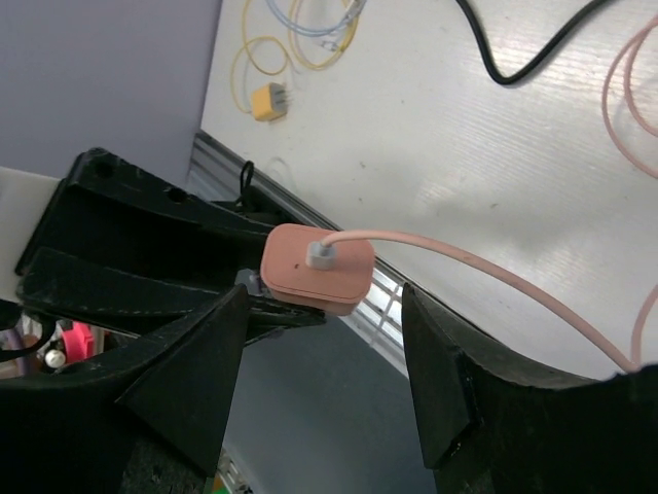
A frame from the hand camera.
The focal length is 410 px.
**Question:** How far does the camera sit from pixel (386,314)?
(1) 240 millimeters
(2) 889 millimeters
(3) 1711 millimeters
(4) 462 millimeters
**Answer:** 4

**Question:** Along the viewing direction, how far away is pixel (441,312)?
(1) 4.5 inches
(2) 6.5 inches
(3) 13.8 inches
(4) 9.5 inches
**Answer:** 1

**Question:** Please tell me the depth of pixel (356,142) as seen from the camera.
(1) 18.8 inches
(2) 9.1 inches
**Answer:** 1

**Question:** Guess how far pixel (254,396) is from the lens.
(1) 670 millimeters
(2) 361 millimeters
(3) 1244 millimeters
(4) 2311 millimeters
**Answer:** 1

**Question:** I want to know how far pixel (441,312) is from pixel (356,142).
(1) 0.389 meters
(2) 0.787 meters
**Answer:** 1

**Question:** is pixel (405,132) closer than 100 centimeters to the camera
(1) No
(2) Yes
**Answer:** 2

